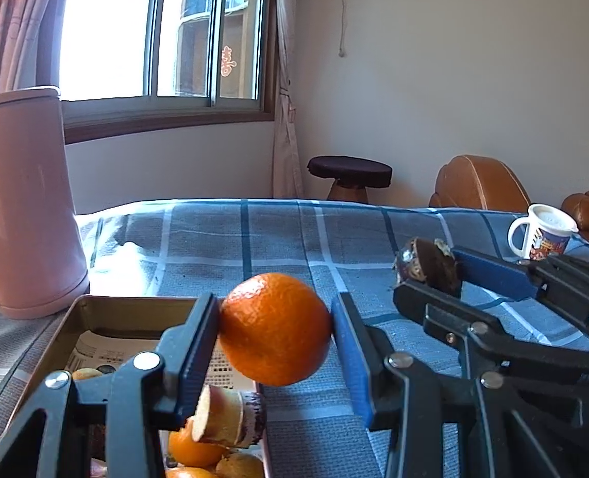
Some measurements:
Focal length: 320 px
more remote of the spot at pixel (50, 101) and the spot at pixel (306, 135)	spot at pixel (306, 135)
the spot at pixel (120, 52) camera range (inches)	40.3
more distant: the spot at pixel (373, 113) or the spot at pixel (168, 357)	spot at pixel (373, 113)
the spot at pixel (373, 16) observed depth (inches)	79.1
true distance the spot at pixel (373, 113) to the spot at pixel (373, 16) (inches)	32.7
the spot at pixel (233, 329) distance from viewpoint (inches)	4.4
